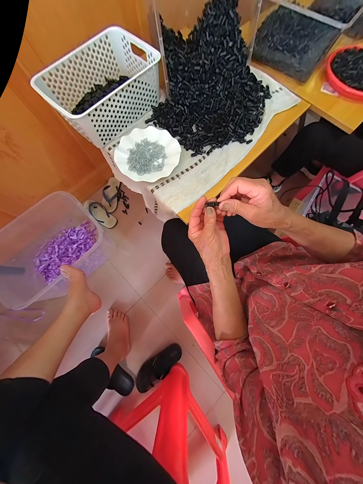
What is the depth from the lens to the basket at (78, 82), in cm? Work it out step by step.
Opposite edges: (64, 117), (153, 47)
Physical span across the line of sight ≈ 34.0 cm
Span in the image = √((153 − 64)² + (117 − 47)²) = 113 px
Focal length ≈ 160 px
Depth = focal length × physical span ÷ span in the image = 160 × 34.0 ÷ 113 = 48.1 cm
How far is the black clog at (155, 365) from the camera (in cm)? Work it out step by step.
Opposite edges: (135, 384), (181, 349)
Physical span across the line of sight ≈ 28.4 cm
Span in the image = √((181 − 135)² + (384 − 349)²) = 58 px
Depth = focal length × physical span ÷ span in the image = 160 × 28.4 ÷ 58 = 78.3 cm
